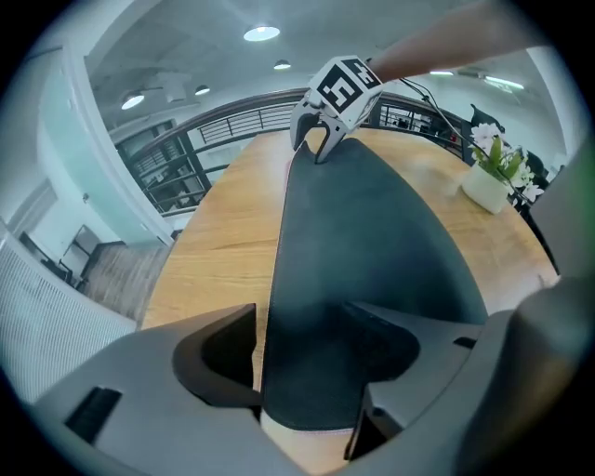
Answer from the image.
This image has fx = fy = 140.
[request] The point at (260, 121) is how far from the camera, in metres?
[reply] 5.551 metres
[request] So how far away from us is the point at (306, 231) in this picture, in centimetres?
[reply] 16.8 centimetres
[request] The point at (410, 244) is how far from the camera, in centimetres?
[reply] 14.2 centimetres
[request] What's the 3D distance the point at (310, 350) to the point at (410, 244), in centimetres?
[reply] 15.6 centimetres
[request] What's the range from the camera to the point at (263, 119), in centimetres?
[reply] 549.1 centimetres
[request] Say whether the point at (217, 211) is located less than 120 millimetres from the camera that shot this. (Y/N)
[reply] N
